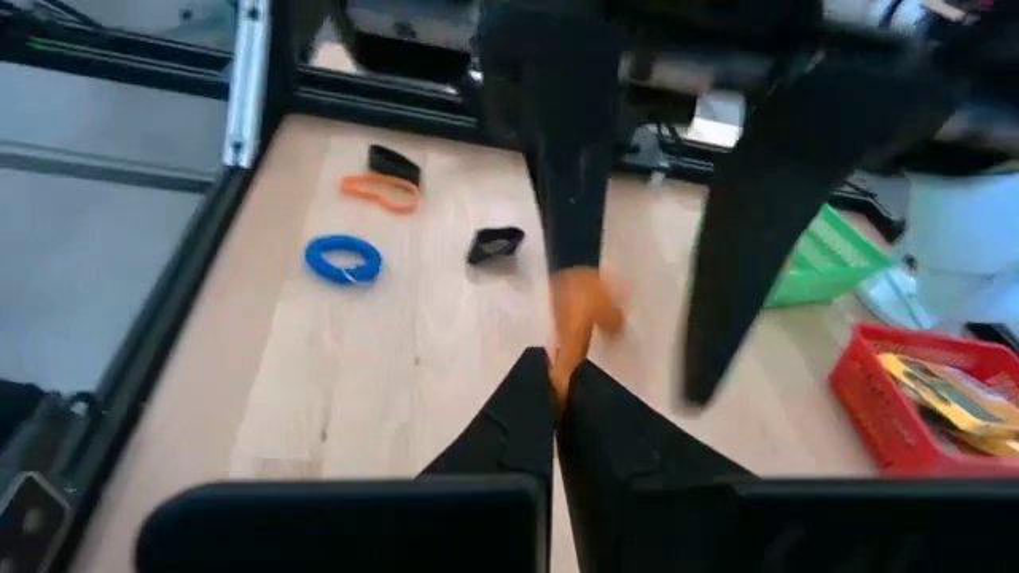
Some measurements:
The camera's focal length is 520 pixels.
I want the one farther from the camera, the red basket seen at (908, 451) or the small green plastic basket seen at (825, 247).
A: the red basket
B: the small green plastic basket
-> B
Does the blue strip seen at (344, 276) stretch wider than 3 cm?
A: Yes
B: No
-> A
